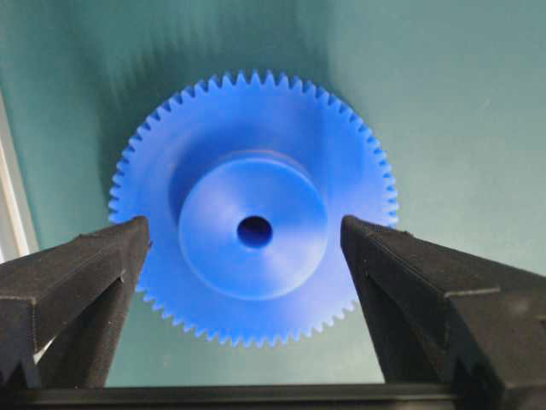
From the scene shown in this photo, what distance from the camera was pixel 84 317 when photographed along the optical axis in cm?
13.4

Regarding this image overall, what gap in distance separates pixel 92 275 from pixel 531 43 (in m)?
0.177

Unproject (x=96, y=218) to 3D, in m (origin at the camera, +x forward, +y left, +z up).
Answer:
(0.220, 0.068, -0.007)

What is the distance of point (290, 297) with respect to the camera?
21.3 cm

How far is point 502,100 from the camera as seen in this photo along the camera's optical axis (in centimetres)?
20.8

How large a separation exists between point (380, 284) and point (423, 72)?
10.4 cm

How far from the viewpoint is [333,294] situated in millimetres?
214

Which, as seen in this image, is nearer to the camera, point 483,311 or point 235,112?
point 483,311

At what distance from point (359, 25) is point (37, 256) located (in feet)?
0.455

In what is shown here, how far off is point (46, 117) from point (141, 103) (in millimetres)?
37

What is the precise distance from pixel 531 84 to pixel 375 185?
0.233 ft

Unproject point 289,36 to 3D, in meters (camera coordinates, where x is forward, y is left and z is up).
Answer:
(0.200, -0.010, 0.061)

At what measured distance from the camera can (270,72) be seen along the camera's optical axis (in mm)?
196

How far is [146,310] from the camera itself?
23.4cm

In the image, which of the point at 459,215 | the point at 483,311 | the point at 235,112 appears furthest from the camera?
the point at 459,215

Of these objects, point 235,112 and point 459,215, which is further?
point 459,215

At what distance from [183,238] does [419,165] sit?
0.318 ft

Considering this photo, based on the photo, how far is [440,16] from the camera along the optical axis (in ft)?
0.649

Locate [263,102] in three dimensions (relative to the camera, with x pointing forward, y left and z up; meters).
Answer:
(0.196, 0.000, 0.036)

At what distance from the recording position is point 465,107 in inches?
8.21

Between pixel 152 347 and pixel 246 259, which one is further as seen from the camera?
pixel 152 347

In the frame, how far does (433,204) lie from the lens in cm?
22.1

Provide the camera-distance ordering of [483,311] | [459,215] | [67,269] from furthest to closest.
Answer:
1. [459,215]
2. [67,269]
3. [483,311]
